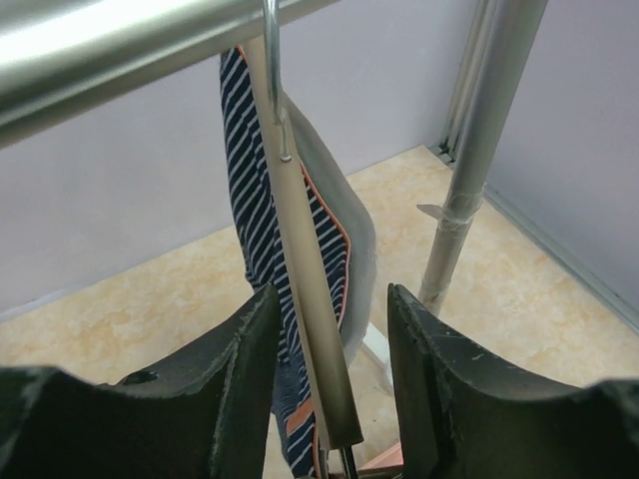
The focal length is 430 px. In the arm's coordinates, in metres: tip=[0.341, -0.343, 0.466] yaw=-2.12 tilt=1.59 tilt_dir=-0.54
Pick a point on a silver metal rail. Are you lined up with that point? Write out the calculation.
Silver metal rail: at (16, 64)
Where the gripper would land, going straight down: below the picture
Gap right in the picture ≈ -0.051 m
Gap up in the picture ≈ -0.018 m (as if seen from straight overhead; perspective puts the point's pixel above the landing spot)
Picture right, in the arm's axes = (cos(yaw), sin(yaw)) = (cos(-2.12), sin(-2.12)) = (-0.522, -0.853)
Picture up, in the arm's axes = (-sin(yaw), cos(yaw)) = (0.853, -0.522)
Move = gap right * picture right + gap up * picture up = -0.051 * (-0.522, -0.853) + (-0.018) * (0.853, -0.522) = (0.011, 0.053) m
New position = tip + move = (0.341, -0.343) + (0.011, 0.053) = (0.352, -0.290) m
Distance to move = sqrt(0.011^2 + 0.053^2) = 0.054 m
Lined up (within 0.02 m)? 0.054 >= 0.02, so no
